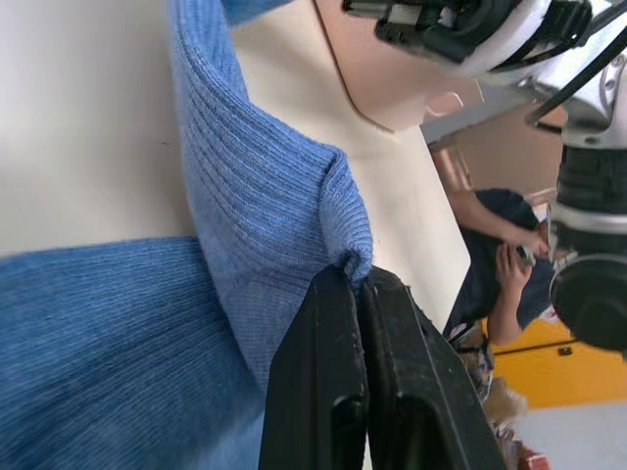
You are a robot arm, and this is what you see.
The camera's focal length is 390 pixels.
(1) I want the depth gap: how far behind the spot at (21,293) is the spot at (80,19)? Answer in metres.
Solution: about 0.045 meters
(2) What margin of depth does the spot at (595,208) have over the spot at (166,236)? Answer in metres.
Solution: about 0.134 meters
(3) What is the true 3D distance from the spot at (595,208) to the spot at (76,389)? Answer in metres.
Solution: about 0.292 meters
